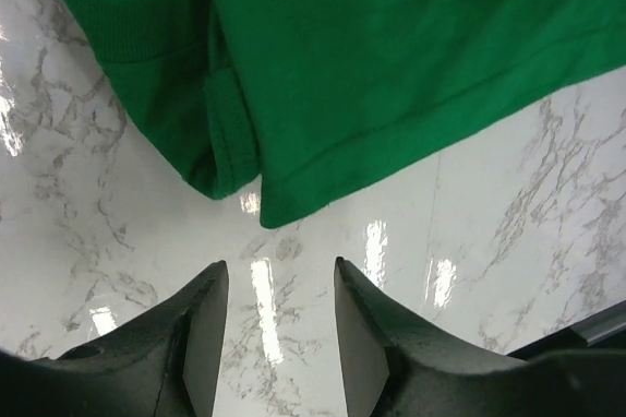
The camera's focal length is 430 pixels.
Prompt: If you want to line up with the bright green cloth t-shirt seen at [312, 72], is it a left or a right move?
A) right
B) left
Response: A

